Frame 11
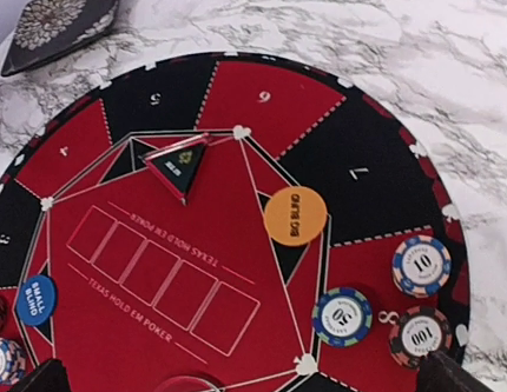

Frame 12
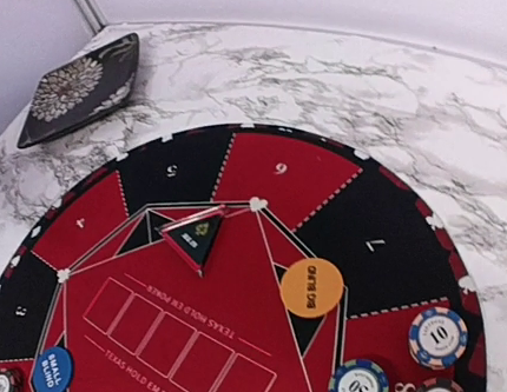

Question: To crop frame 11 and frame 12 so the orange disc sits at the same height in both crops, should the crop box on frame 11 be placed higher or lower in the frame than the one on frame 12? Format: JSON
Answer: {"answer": "higher"}

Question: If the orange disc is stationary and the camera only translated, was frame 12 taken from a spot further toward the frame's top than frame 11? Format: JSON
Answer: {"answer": "yes"}

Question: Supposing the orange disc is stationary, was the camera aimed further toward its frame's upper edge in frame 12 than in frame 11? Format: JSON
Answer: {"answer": "yes"}

